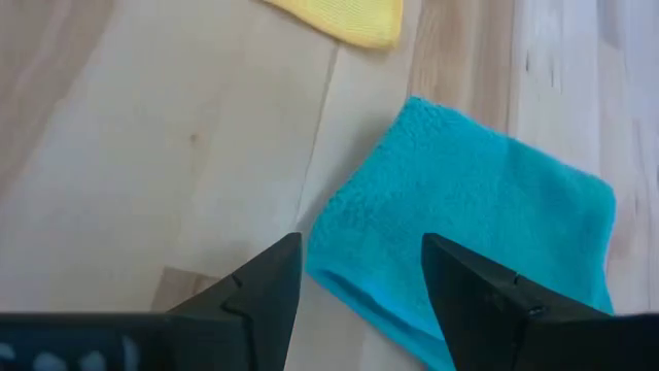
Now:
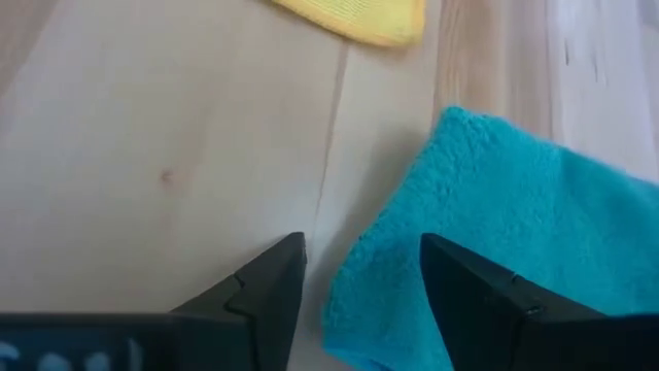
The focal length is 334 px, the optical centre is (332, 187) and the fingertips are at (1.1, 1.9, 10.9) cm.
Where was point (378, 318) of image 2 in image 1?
[347, 248]
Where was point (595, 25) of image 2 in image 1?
[556, 41]
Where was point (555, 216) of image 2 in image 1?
[498, 191]
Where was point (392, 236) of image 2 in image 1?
[362, 192]
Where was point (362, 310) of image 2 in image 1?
[336, 242]
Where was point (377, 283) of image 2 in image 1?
[348, 225]
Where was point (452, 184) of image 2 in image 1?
[410, 157]
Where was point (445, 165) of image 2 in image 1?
[404, 141]
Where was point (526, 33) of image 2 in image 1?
[493, 44]
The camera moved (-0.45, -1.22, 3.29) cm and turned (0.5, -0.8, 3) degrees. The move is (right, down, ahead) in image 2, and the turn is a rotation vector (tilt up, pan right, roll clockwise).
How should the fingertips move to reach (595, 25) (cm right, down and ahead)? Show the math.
Match in image 1: (556, 41)
Lens distortion: small
Without the rotation = (556, 41) rotated by (-0.5, 0.8, -3) degrees = (554, 31)
Shift in x = 554 - 595 = -41 px
Pixels from centre = 554 - 332 = 222 px
Depth = (focal length * move right - pixels from centre * move ahead) / shift = (334 * (-0.45) - 222 * 3.29) / (-41) = (-150.3 - 730.38) / (-41) = -880.68 / (-41) = 21.5 cm
Right of the camera: about 17.2 cm
Down from the camera: about -10.6 cm
From the fingertips = (right, down, depth) - fingertips = (17.2, -10.6, 21.5) - (1.1, 1.9, 10.9) = (16.1, -12.5, 10.6) cm
If I closed now, would that point be between the fingertips? no
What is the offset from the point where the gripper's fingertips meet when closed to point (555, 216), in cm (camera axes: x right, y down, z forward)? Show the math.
Match in image 1: (498, 191)
Lens distortion: small
Without the rotation = (498, 191) rotated by (-0.5, 0.8, -3) degrees = (504, 185)
Shift in x = 504 - 555 = -51 px
Pixels from centre = 504 - 332 = 172 px
Depth = (focal length * move right - pixels from centre * move ahead) / shift = (334 * (-0.45) - 172 * 3.29) / (-51) = (-150.3 - 565.88) / (-51) = -716.18 / (-51) = 14.0 cm
Right of the camera: about 9.5 cm
Down from the camera: about 1.3 cm
From the fingertips = (right, down, depth) - fingertips = (9.5, 1.3, 14.0) - (1.1, 1.9, 10.9) = (8.4, -0.6, 3.1) cm
If I closed now, would that point be between the fingertips? no
